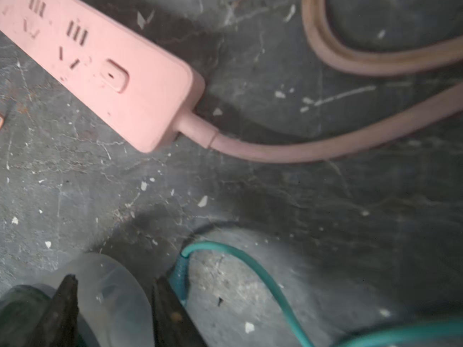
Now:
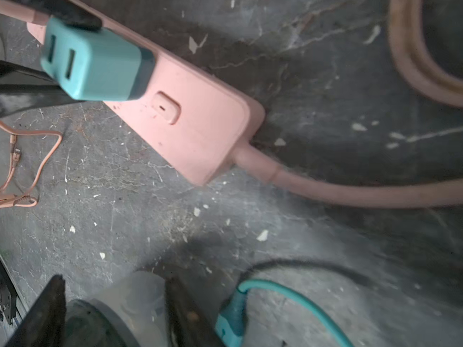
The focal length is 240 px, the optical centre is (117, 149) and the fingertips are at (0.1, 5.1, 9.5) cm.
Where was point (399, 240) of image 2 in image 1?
[309, 191]
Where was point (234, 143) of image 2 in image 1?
[178, 109]
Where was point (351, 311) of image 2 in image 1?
[273, 259]
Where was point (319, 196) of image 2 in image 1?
[249, 156]
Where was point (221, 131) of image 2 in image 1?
[166, 97]
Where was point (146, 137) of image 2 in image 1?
[95, 108]
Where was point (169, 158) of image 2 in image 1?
[117, 127]
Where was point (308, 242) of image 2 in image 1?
[240, 203]
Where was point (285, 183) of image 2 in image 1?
[222, 145]
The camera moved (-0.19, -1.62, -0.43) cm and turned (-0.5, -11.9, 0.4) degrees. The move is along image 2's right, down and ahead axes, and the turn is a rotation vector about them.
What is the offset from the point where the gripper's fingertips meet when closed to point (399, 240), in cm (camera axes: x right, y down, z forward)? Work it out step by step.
Match in image 1: (309, 191)
Lens distortion: small, but non-square pixels can throw off triangulation
Depth ≈ 8.9 cm
Right of the camera ≈ 10.5 cm
Down from the camera ≈ 3.2 cm
Offset = (right, down, depth) - fingertips = (10.5, 3.2, 8.9) - (0.1, 5.1, 9.5) = (10.4, -1.9, -0.6) cm
If I closed now, would that point be between the fingertips? no
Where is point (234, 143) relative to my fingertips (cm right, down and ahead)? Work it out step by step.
Match in image 1: (178, 109)
Lens distortion: small
Corrected for the turn = (178, 109) rotated by (0.5, 11.9, -0.4) degrees = (235, 103)
Disparity in y = 103 - 143 = -40 px
Pixels from centre = 103 - 149 = -46 px
Depth = (focal length · move down - pixels from centre · move ahead) / disparity = (240 · (-1.62) - (-46) · (-0.43)) / (-40) = (-388.8 - 19.78) / (-40) = -408.58 / (-40) = 10.2 cm
Right of the camera = (x - centre x) · depth / focal length = (234 - 117) · 10.2 / 240 = 5.0 cm
Down from the camera = (y - centre y) · depth / focal length = (143 - 149) · 10.2 / 240 = -0.3 cm
Offset = (right, down, depth) - fingertips = (5.0, -0.3, 10.2) - (0.1, 5.1, 9.5) = (4.9, -5.4, 0.7) cm
If I closed now, would that point be between the fingertips? no
